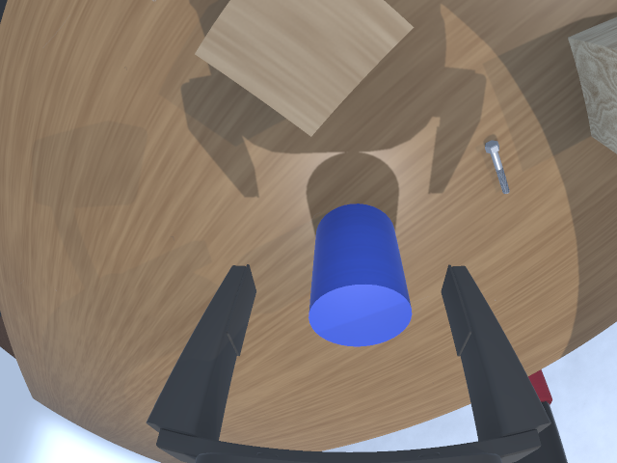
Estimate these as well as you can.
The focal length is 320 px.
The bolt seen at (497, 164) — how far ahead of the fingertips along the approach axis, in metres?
Roughly 0.039 metres ahead of the tips.
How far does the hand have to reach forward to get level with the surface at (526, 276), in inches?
Around 1.8 inches forward.
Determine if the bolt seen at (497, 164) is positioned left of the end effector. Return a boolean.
False
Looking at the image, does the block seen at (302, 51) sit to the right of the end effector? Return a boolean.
False
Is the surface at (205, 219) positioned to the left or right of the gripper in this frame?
Hmm, left.
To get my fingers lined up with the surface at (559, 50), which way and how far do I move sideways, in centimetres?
9.5 centimetres right or so.
